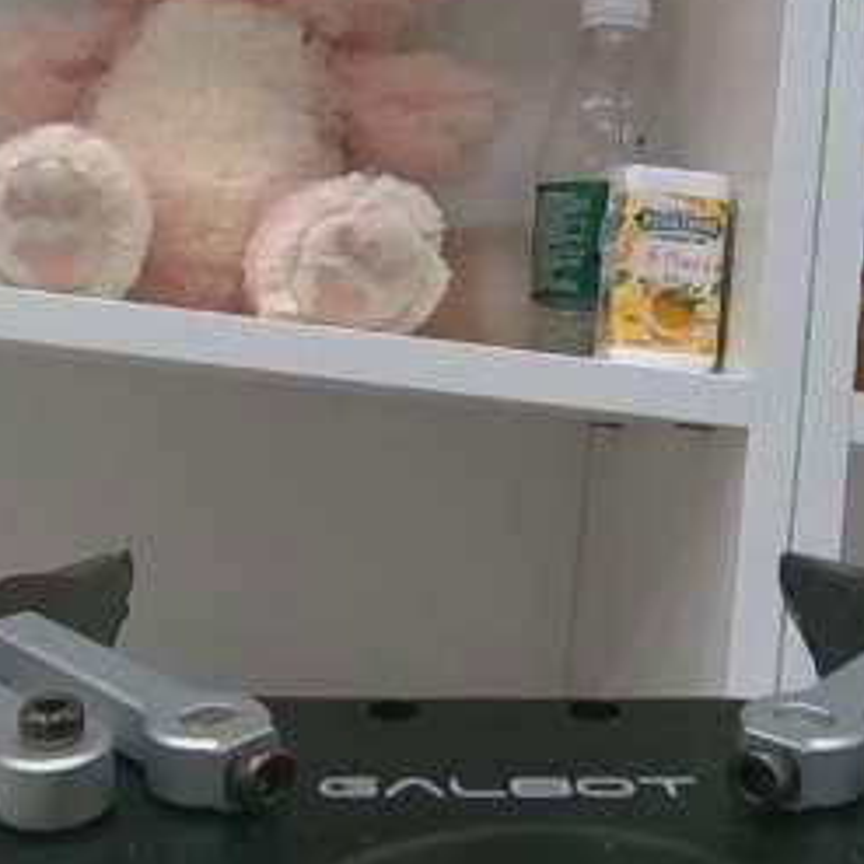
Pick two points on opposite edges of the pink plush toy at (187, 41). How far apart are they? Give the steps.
True size ≈ 20.8 cm
Edges: (19, 21), (488, 78)
Apparent size = √((488 - 19)² + (78 - 21)²) = 472 px
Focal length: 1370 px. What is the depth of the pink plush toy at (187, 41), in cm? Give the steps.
Depth = focal length × true size / apparent size = 1370 × 20.8 / 472 = 60.4 cm
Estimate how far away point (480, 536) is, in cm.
71.4
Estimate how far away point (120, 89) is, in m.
0.59
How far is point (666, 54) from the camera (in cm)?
66.1
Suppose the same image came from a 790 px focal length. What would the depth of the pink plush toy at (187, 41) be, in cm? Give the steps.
Depth = focal length × true size / apparent size = 790 × 20.8 / 472 = 34.8 cm
